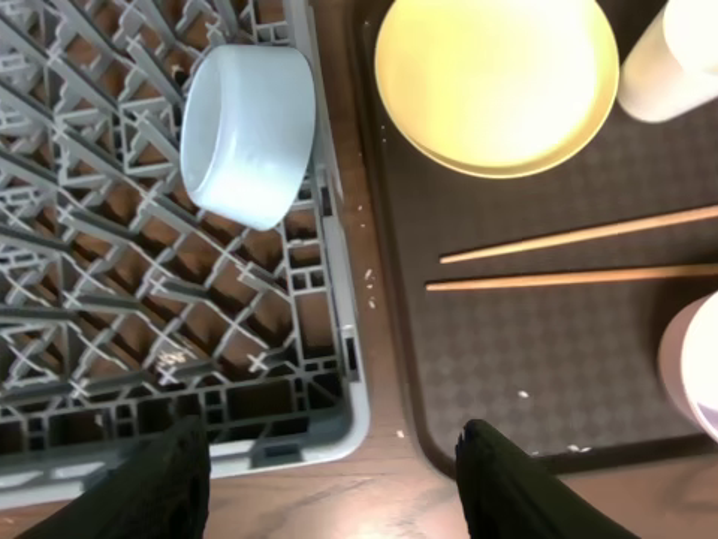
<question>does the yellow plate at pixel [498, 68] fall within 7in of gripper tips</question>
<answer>no</answer>
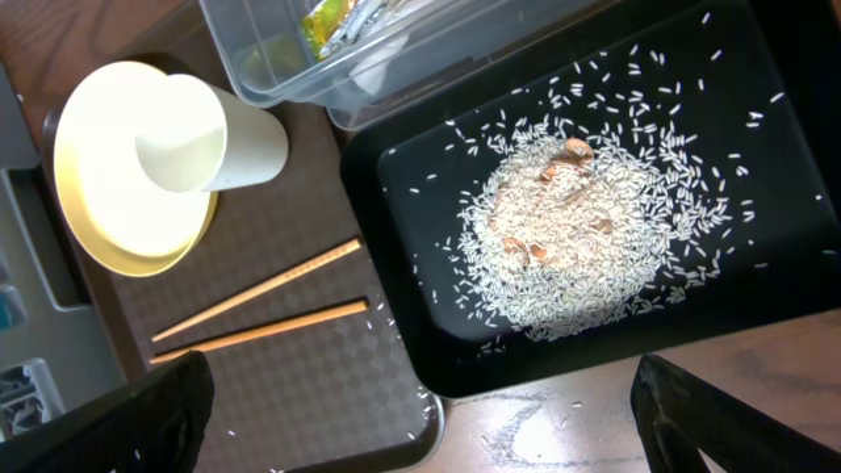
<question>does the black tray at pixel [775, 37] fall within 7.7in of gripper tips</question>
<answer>no</answer>
